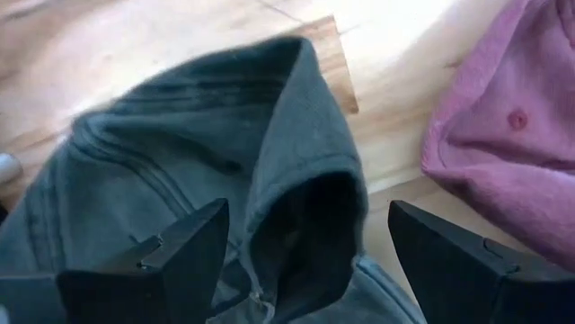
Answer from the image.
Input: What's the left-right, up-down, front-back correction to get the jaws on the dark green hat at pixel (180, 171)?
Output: It needs 6.1 cm to the left, 0.6 cm up and 2.9 cm forward.
